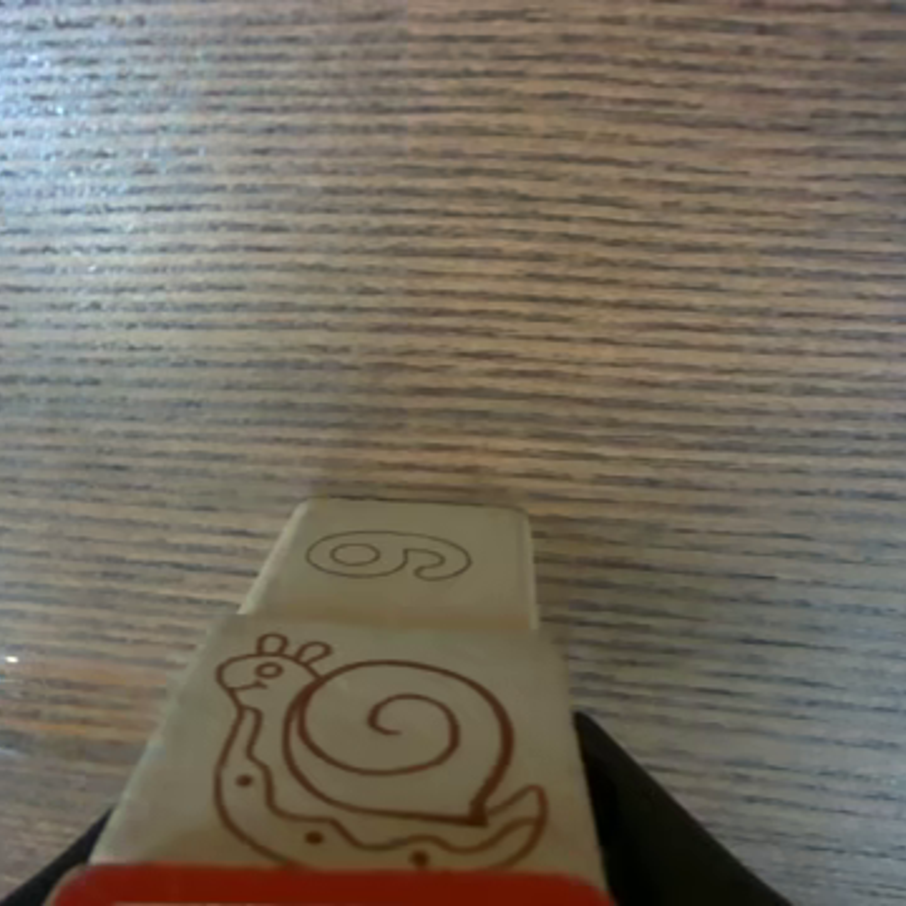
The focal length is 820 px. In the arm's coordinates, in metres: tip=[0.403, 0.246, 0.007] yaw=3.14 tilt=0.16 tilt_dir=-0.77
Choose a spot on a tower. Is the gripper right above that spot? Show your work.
Tower: at (376, 731)
Where the gripper would land: (416, 657)
Offset right in the picture ≈ 0.002 m
Offset up in the picture ≈ 0.022 m (measured in the arm's xy plane; from this camera angle, the point appears below the landing spot)
Picture right, in the arm's axes = (cos(yaw), sin(yaw)) = (cos(3.14), sin(3.14)) = (-1.000, 0.002)
Picture up, in the arm's axes = (-sin(yaw), cos(yaw)) = (-0.002, -1.000)
Move = offset right × picture right + offset up × picture up = 0.002 × (-1.000, 0.002) + 0.022 × (-0.002, -1.000) = (-0.002, -0.022) m
New position = tip + move = (0.403, 0.246) + (-0.002, -0.022) = (0.401, 0.224) m
Length of the move = √((-0.002)² + (-0.022)²) = 0.022 m
Lined up (within 0.02 m)? 0.022 ≥ 0.02, so no
